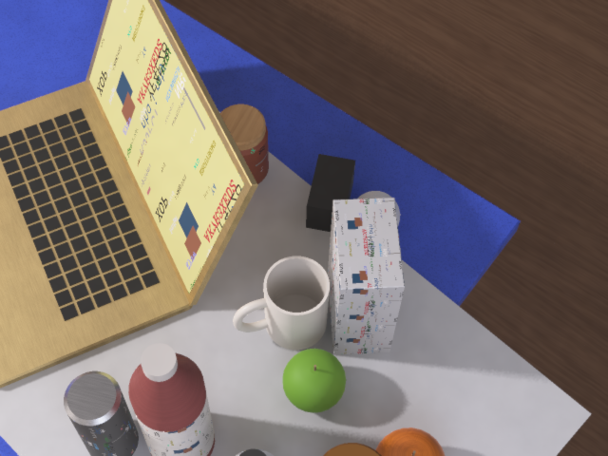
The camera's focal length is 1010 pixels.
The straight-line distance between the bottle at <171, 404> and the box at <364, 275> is 22.0 centimetres.
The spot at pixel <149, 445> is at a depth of 98.3 centimetres.
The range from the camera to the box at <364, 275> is 96.4 centimetres.
